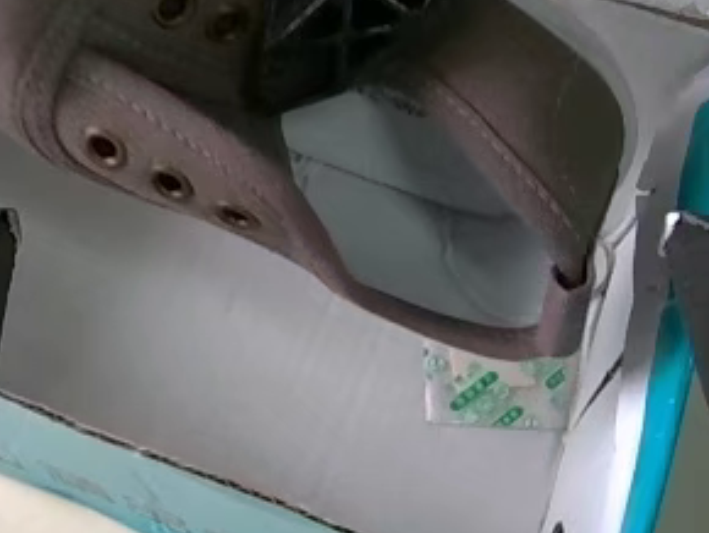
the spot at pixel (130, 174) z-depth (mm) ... 155
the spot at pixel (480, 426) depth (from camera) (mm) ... 262
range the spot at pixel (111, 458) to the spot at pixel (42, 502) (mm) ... 87
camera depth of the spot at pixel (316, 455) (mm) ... 258
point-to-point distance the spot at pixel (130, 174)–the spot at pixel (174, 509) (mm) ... 77
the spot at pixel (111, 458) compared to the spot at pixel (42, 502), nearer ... spot at pixel (111, 458)
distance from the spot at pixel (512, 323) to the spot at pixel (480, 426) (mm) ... 78
